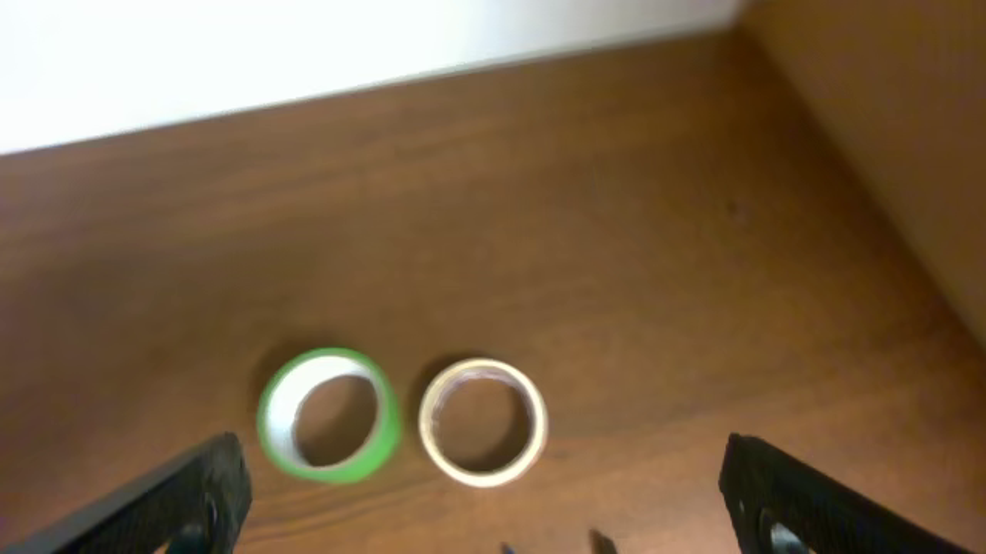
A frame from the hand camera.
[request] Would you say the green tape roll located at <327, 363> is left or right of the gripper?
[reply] left
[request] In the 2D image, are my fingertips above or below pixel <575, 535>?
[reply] Above
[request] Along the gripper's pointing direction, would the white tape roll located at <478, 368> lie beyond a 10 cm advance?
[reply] Yes
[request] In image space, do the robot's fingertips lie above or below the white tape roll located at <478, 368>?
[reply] Below
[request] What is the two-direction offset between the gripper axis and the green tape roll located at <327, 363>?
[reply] Left 12.2 cm and down 14.3 cm
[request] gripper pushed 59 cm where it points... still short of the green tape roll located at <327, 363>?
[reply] No
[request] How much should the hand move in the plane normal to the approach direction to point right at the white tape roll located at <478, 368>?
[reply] Left 1.0 cm and down 15.7 cm
